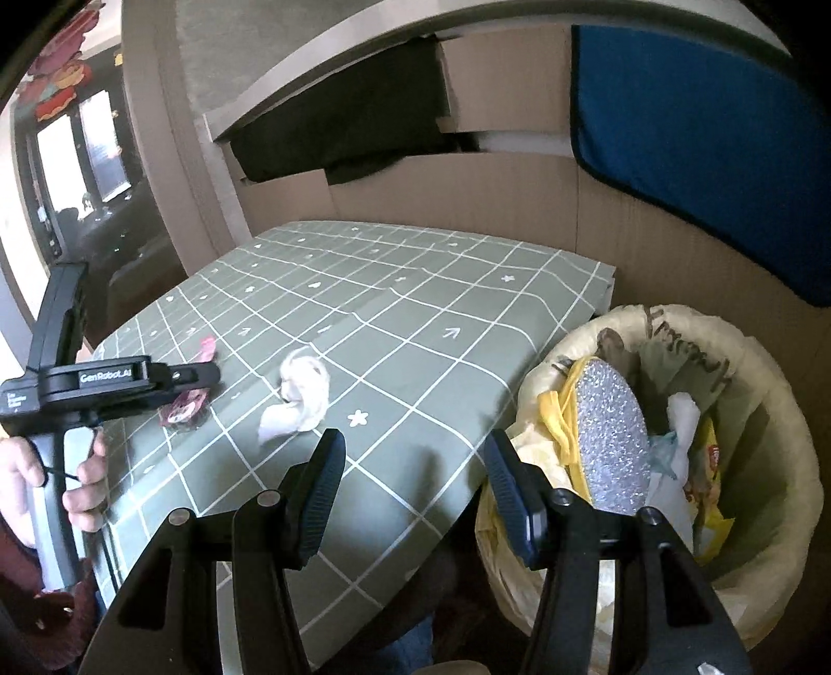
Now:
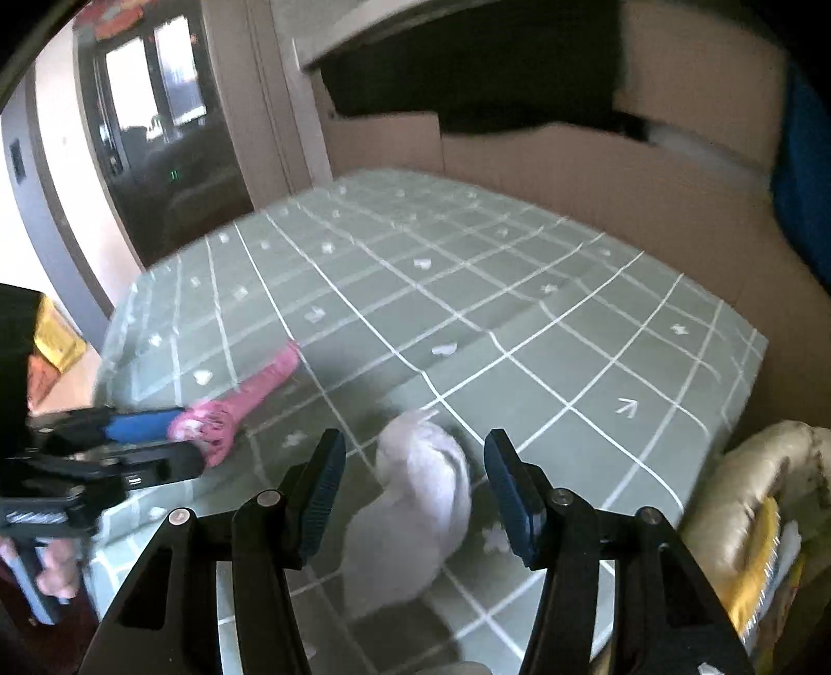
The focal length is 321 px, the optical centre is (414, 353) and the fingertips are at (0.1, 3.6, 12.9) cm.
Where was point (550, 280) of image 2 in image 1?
[403, 273]
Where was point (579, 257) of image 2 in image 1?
[430, 253]
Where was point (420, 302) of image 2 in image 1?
[312, 308]
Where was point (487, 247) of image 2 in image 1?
[362, 263]
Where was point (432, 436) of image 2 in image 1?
[307, 359]
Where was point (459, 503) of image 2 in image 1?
[322, 392]
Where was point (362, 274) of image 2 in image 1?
[274, 301]
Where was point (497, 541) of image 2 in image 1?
[358, 420]
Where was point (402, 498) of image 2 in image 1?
[295, 404]
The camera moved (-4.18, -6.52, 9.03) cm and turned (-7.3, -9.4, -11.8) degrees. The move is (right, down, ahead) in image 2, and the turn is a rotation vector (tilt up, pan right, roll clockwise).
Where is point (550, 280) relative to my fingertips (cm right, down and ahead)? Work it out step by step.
Same point in image 1: (403, 273)
Lens distortion: too large to triangulate
Depth by eye ≈ 22.9 cm
Right of the camera ≈ 10.6 cm
Down from the camera ≈ -5.6 cm
Offset = (right, down, depth) − fingertips = (10.6, -5.6, 22.9) − (0.1, 3.6, 12.9) = (10.5, -9.2, 10.0) cm
Between the fingers? no
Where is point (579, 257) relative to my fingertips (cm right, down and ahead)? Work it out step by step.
Same point in image 1: (430, 253)
Lens distortion: too large to triangulate
Depth by eye ≈ 25.0 cm
Right of the camera ≈ 14.7 cm
Down from the camera ≈ -8.5 cm
Offset = (right, down, depth) − fingertips = (14.7, -8.5, 25.0) − (0.1, 3.6, 12.9) = (14.6, -12.1, 12.1) cm
Between the fingers? no
